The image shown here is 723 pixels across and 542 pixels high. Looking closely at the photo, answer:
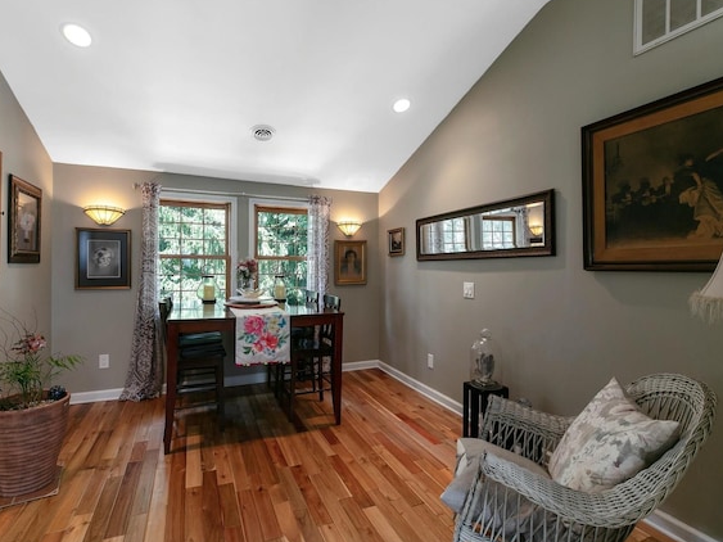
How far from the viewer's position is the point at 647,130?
5.92 feet

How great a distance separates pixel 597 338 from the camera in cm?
205

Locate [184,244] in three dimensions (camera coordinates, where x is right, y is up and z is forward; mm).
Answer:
(-1867, 280, 3627)

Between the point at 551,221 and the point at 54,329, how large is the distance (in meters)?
4.14

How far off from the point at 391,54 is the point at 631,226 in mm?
1856

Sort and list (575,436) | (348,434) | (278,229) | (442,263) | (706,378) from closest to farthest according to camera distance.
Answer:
(575,436) → (706,378) → (348,434) → (442,263) → (278,229)

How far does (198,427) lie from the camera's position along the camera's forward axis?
276cm

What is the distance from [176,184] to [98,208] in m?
0.72

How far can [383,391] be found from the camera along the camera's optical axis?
3.62 m

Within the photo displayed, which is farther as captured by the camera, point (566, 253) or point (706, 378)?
point (566, 253)

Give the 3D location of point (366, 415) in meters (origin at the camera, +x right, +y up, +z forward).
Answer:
(0.04, -1.23, 3.03)

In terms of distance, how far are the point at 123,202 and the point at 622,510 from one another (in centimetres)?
401

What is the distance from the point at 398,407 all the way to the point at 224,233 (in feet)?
8.30

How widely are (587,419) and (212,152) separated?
342 centimetres

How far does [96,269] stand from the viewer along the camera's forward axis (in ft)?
10.5

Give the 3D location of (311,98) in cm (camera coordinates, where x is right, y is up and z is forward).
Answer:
(-41, 138, 280)

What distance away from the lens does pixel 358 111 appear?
300cm

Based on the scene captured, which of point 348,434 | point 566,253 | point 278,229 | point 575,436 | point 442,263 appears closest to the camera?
point 575,436

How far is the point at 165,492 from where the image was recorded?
6.39 feet

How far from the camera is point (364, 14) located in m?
2.18

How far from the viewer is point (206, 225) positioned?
372 centimetres

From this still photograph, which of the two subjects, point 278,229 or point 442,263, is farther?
point 278,229

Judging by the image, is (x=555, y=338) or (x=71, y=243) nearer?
(x=555, y=338)
